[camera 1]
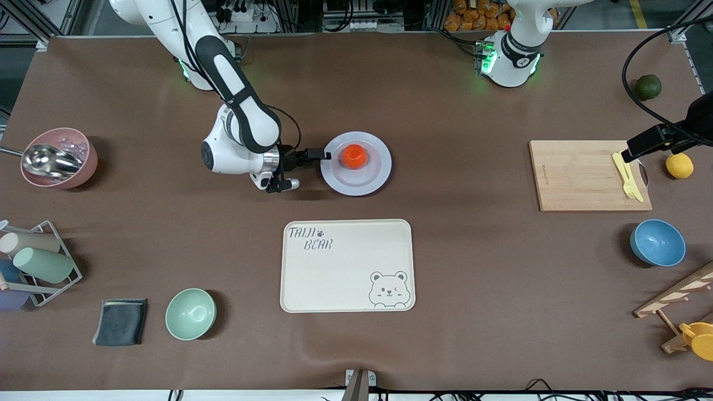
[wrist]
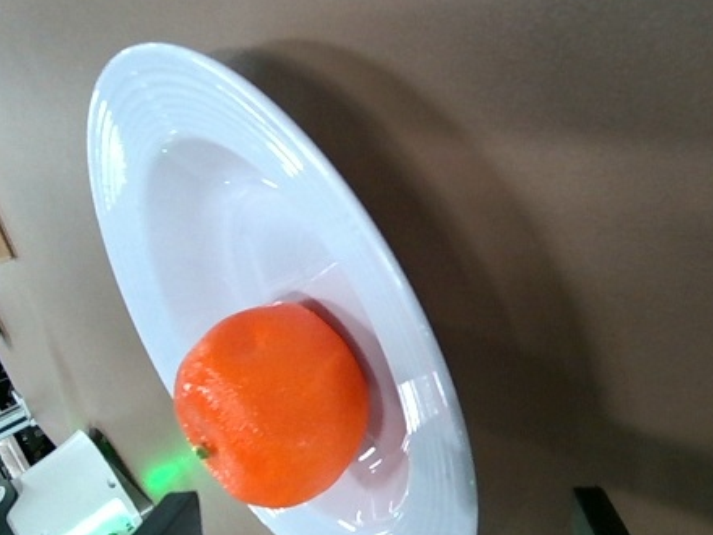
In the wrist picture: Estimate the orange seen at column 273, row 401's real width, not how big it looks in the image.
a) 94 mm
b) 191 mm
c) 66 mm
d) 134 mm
c

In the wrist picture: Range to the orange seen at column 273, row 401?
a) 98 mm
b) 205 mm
b

